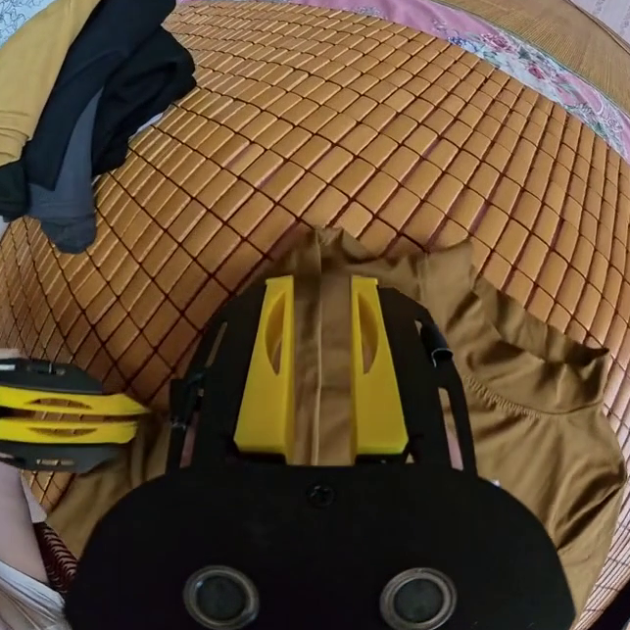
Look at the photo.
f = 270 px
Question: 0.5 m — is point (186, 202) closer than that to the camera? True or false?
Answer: True.

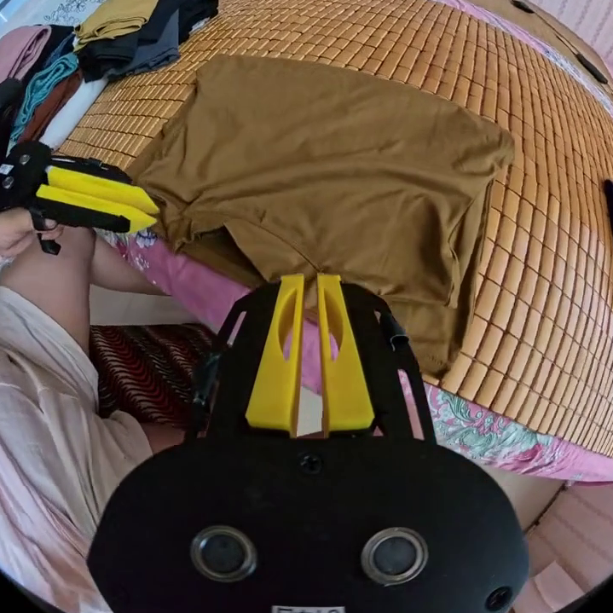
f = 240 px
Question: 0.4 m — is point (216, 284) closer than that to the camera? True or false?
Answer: True.

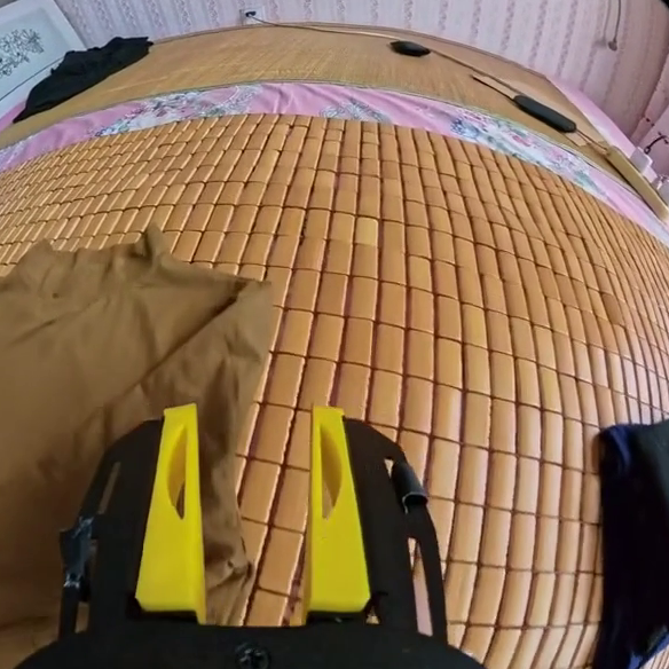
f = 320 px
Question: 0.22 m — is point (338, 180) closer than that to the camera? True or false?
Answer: False.

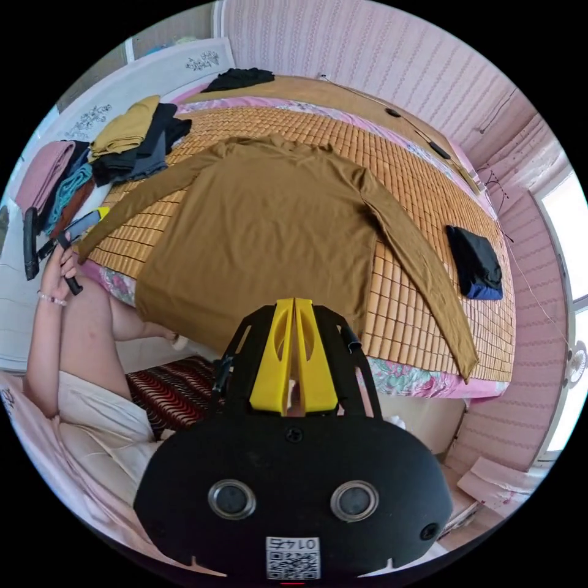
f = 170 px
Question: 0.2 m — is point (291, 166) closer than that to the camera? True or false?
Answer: False.

